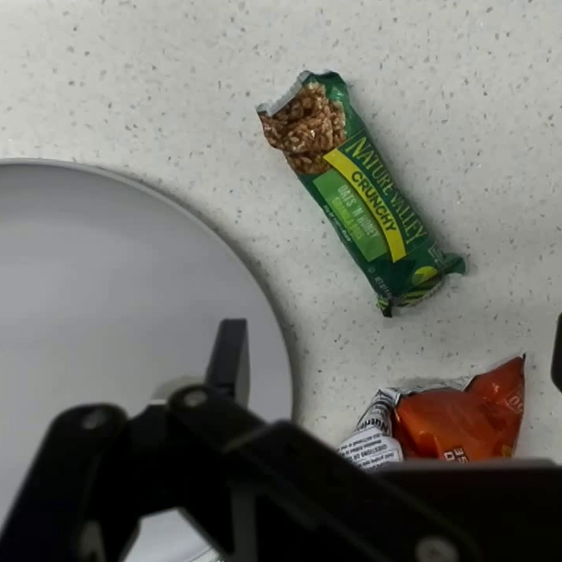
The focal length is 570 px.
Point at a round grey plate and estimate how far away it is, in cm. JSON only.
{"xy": [24, 293], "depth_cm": 31.1}
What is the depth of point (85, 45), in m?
0.279
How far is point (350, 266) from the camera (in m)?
0.320
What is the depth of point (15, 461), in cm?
34.0
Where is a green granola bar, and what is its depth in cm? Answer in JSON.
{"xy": [311, 123], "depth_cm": 27.5}
